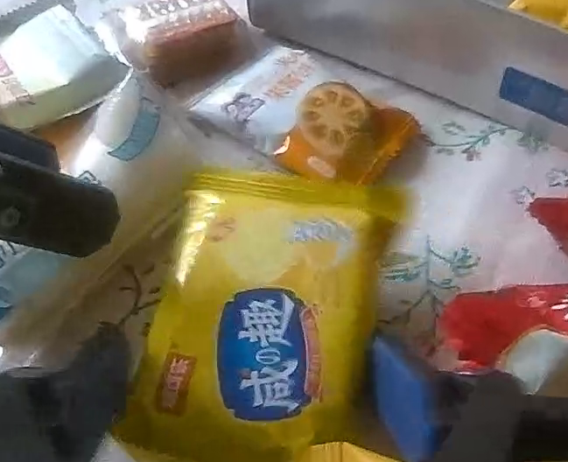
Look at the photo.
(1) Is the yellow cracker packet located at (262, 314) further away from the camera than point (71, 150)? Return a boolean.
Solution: false
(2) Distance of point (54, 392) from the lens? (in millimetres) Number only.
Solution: 91
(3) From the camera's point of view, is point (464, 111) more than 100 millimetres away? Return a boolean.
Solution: true
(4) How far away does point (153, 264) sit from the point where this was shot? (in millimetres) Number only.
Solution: 184
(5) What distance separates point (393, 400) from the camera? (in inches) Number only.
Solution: 4.5
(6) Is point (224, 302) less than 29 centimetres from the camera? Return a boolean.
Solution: true
